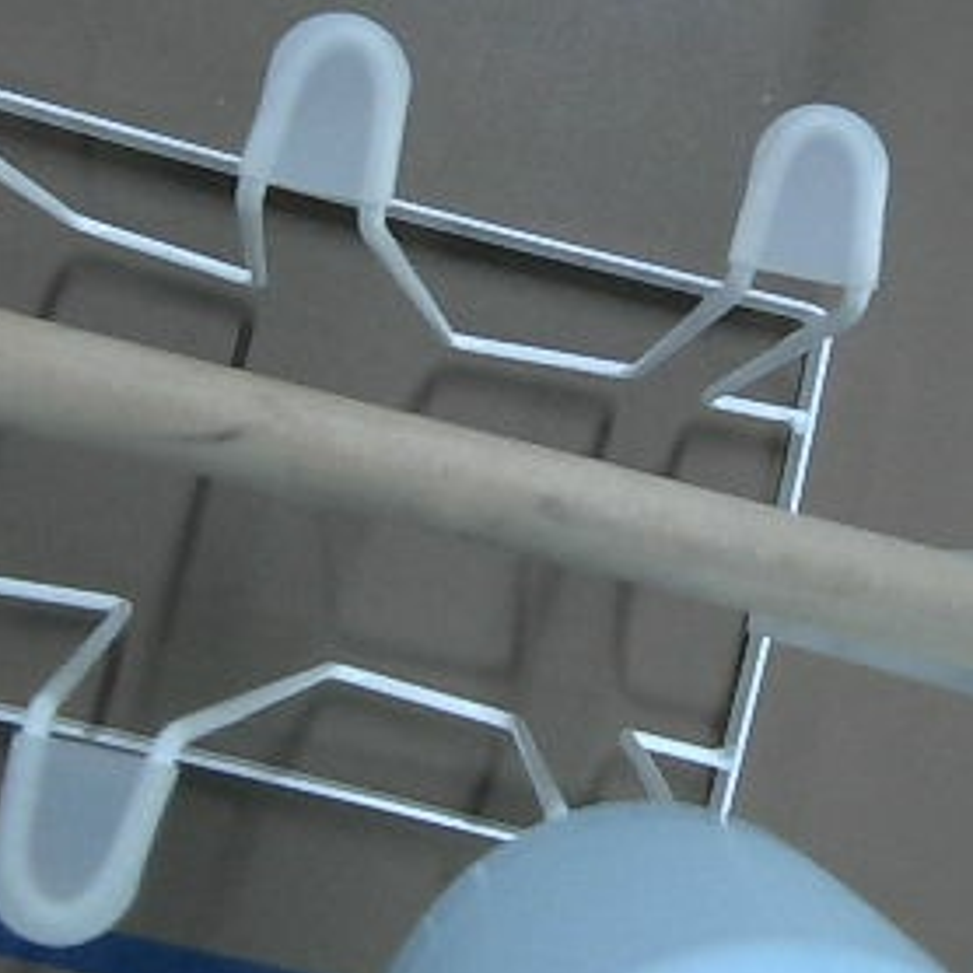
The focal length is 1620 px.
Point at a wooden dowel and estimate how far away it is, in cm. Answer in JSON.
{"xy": [925, 610], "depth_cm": 19.8}
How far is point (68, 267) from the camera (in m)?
0.363
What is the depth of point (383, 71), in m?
0.218
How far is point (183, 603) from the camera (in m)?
0.356
